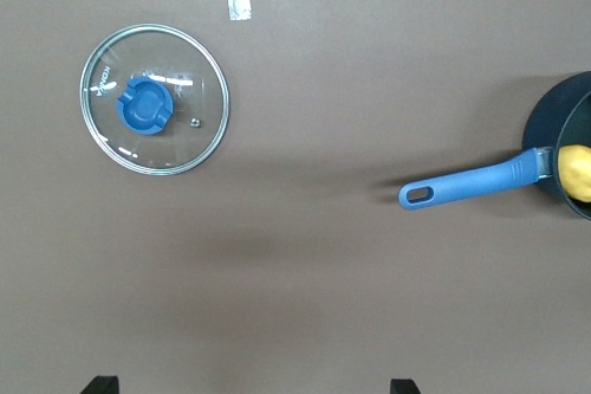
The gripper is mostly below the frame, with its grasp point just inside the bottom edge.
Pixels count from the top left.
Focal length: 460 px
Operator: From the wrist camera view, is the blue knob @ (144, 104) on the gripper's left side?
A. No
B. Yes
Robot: B.
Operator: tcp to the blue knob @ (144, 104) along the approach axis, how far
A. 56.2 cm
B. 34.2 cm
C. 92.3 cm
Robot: B.
